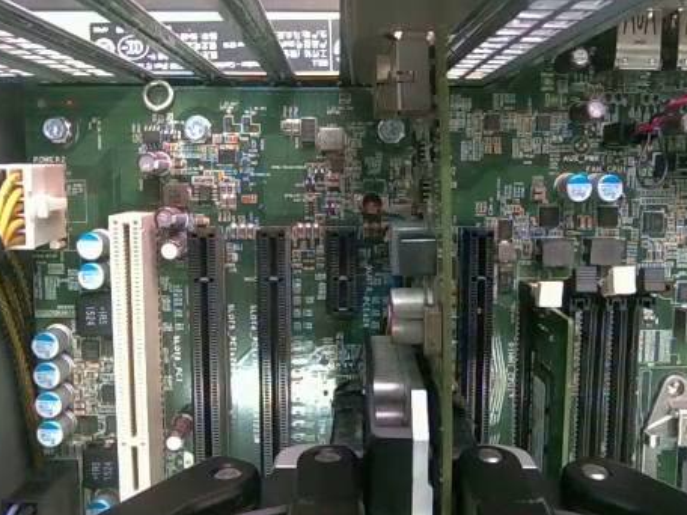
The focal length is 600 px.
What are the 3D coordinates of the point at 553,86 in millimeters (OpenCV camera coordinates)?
(64, -52, 176)

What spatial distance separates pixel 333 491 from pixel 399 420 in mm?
23

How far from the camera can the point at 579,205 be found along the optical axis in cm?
18.1

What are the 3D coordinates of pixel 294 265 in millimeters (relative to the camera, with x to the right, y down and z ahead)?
(-15, 2, 183)

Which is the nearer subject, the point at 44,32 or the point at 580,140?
the point at 44,32

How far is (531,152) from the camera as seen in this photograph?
0.179 m

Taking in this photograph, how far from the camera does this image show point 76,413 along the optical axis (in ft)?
0.616

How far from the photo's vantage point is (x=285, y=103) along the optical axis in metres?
0.176

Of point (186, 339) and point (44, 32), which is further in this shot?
point (186, 339)

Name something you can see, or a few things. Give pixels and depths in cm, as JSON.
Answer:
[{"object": "metal bracket", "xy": [401, 21], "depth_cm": 10.4}, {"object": "green motherboard", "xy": [274, 155], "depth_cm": 17.8}, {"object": "gpu", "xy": [393, 401], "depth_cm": 11.7}]

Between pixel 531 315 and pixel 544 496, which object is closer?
pixel 544 496

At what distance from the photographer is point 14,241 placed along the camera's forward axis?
15.5 centimetres

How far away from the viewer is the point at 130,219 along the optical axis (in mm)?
168

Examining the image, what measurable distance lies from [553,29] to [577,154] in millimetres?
85

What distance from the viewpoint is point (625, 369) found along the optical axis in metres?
0.184

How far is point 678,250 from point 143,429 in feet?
0.565

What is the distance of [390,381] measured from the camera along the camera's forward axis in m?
0.122

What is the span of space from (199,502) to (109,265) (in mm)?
104
